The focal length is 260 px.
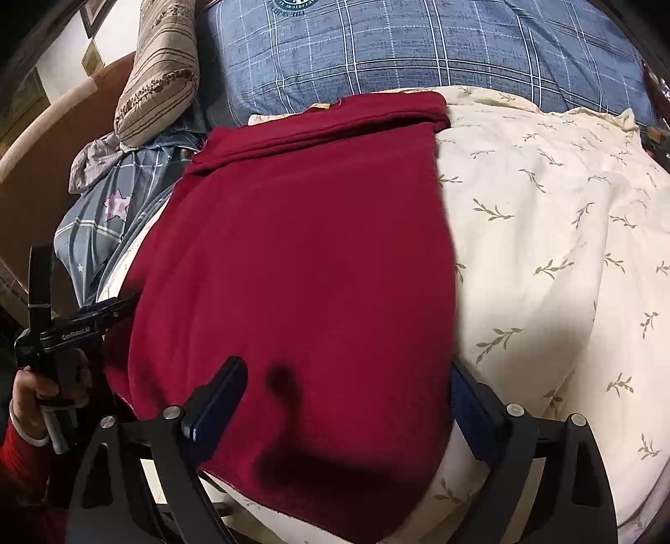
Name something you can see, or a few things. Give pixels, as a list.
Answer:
- striped pillow (159, 80)

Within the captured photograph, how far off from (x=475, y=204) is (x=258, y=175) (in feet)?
0.655

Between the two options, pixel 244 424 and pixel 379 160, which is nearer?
pixel 244 424

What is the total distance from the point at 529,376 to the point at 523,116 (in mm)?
323

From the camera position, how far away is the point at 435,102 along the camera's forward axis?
22.9cm

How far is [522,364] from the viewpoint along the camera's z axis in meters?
0.087

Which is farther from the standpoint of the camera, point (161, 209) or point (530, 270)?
point (161, 209)

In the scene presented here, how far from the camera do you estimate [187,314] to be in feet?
0.509

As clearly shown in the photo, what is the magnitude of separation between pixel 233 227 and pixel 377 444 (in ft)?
0.585

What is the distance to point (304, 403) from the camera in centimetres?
10.6

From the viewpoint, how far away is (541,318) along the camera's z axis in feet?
0.299

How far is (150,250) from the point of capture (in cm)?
21.6

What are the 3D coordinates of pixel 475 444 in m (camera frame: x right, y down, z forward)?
(0.047, 0.055, 0.067)

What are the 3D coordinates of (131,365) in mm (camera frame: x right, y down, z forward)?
(-158, 61, 141)

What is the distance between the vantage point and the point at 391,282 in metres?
0.124

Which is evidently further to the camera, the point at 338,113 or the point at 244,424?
the point at 338,113

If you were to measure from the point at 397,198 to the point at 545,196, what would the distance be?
0.103m

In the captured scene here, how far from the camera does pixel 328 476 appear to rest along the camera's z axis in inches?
3.44
